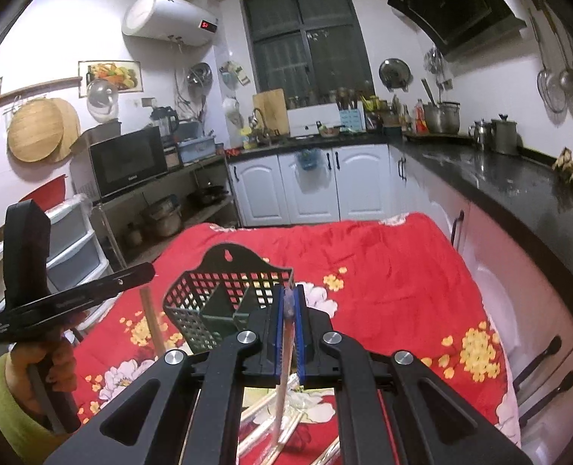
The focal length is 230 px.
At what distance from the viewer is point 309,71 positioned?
6.257 ft

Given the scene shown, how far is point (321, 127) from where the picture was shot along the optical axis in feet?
6.046

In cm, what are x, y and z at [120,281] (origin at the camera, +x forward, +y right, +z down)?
(16.0, -14.4, 4.2)

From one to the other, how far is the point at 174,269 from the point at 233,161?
55.53 inches

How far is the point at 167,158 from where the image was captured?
1217 millimetres

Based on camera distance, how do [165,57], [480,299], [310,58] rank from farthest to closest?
[310,58], [165,57], [480,299]

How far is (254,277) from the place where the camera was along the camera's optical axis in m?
0.319

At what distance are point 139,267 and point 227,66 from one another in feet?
7.710

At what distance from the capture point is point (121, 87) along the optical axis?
42.60 inches

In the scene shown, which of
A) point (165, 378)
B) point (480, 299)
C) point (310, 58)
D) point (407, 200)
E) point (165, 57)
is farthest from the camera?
point (310, 58)

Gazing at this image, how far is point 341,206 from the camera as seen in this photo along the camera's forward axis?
5.748 feet

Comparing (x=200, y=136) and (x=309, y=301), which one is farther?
(x=200, y=136)

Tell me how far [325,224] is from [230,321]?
0.448 meters

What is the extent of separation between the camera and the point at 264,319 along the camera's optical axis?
0.090m

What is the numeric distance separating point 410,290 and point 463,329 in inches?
4.93

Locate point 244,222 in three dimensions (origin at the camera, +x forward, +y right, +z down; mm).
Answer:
(2042, -371, -91)

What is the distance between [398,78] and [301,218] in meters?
1.570

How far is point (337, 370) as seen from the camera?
0.065 m

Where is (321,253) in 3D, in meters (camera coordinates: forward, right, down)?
(0.526, 0.081, 0.047)

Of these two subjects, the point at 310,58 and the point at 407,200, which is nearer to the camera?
the point at 407,200

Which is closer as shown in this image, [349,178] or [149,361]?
[149,361]

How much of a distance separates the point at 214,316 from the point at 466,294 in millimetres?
396

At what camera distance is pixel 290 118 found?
6.749 feet
